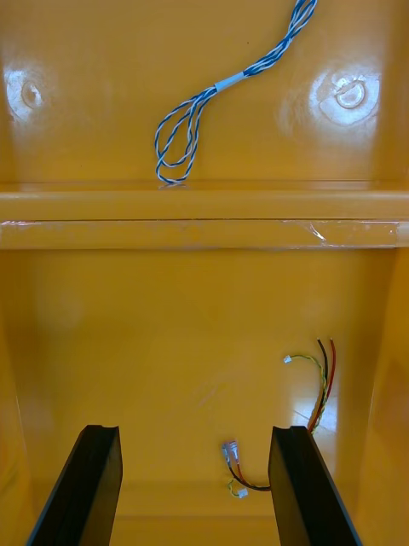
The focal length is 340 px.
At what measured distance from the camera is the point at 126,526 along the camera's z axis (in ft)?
1.019

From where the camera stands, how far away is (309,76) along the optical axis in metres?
0.218

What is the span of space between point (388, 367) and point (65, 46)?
0.330 meters

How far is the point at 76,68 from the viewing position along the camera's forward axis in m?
0.216

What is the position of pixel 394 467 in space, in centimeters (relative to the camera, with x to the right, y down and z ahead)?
(15.7, 15.5, 26.5)

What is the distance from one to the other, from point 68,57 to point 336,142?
0.185m

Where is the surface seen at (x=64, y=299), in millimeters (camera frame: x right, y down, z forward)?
(-102, 21, 257)

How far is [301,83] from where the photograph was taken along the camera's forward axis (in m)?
0.219

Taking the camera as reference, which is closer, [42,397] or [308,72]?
[308,72]

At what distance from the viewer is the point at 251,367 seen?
0.897 feet

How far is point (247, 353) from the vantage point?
0.270m

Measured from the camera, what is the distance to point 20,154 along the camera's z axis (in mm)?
230

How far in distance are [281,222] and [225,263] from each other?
7.3 centimetres

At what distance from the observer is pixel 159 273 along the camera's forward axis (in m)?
0.252

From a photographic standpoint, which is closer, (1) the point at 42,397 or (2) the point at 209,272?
(2) the point at 209,272

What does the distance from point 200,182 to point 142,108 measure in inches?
2.43

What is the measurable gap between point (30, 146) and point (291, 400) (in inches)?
11.02

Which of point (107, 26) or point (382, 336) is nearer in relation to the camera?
point (107, 26)

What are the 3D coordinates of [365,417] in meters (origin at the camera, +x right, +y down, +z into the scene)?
(0.146, 0.126, 0.289)

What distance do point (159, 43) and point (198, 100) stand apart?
41mm

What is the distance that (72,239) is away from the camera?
18.6 cm
